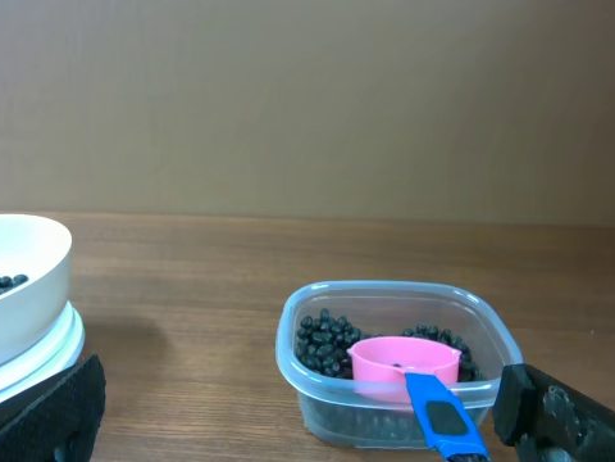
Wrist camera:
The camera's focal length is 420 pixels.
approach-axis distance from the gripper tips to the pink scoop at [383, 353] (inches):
7.0
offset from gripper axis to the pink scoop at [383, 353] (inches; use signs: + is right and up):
2.2, -5.7
